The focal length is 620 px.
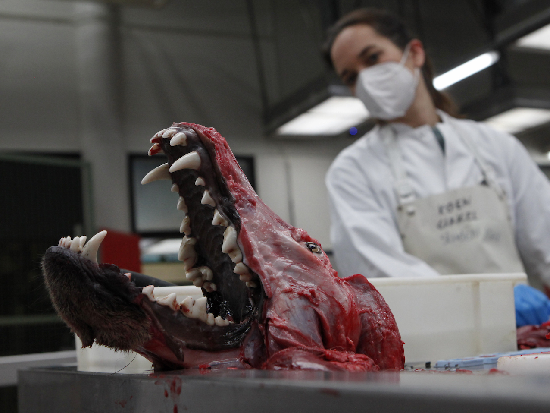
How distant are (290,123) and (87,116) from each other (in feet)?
7.57

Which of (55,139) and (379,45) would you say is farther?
(55,139)

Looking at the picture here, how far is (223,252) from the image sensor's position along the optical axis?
26.9 inches

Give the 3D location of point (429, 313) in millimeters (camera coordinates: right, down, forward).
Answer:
(233, 162, 924)

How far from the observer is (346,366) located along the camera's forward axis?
553 millimetres

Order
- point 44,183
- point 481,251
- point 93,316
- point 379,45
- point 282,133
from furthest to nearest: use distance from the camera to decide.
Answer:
point 282,133, point 44,183, point 379,45, point 481,251, point 93,316

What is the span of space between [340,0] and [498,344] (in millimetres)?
8572

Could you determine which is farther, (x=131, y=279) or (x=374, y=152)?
(x=374, y=152)

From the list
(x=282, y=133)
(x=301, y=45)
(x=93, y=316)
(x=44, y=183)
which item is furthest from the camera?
(x=301, y=45)

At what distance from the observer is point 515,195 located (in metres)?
2.08

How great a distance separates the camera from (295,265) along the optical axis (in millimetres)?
658

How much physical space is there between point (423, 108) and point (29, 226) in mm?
3523

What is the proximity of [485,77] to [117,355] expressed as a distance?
30.8ft

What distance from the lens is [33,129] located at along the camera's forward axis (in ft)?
23.7

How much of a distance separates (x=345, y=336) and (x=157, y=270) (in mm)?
4015

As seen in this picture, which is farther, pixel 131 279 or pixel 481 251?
pixel 481 251

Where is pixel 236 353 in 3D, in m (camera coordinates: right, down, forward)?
(-0.04, 0.16, 0.68)

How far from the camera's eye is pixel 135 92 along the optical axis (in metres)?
7.58

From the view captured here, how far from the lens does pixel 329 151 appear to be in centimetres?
808

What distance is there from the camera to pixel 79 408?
73cm

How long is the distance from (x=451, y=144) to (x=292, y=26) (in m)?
6.77

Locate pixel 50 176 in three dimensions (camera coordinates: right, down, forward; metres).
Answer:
(-1.81, -0.24, 5.04)

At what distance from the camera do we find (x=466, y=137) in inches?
81.0
